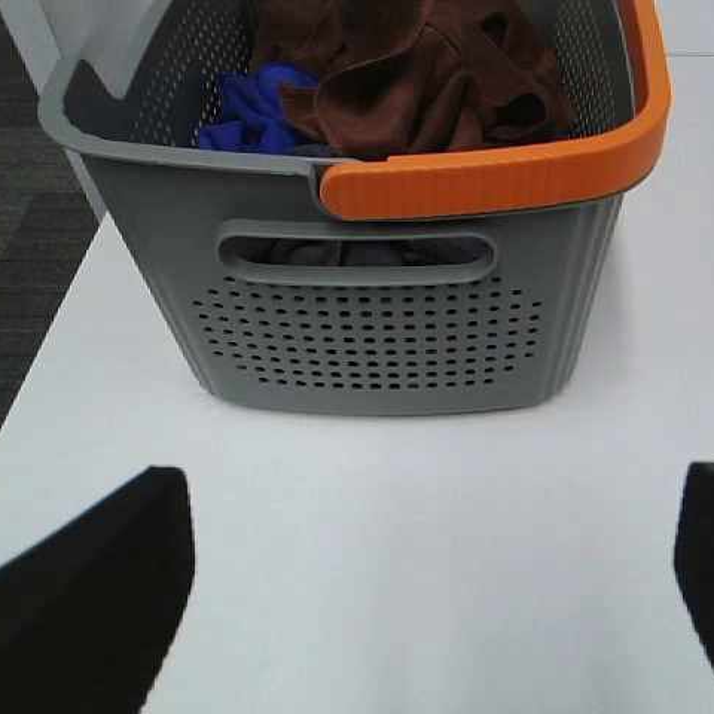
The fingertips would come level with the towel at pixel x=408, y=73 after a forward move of 13.1 in.
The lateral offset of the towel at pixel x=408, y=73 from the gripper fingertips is 0.4 in to the left.
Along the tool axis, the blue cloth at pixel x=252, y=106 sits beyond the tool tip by 15.9 in.
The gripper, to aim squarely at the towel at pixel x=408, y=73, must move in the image up.
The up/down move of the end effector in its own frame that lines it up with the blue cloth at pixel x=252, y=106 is 1.4 in up.
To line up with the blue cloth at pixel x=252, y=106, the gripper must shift left.
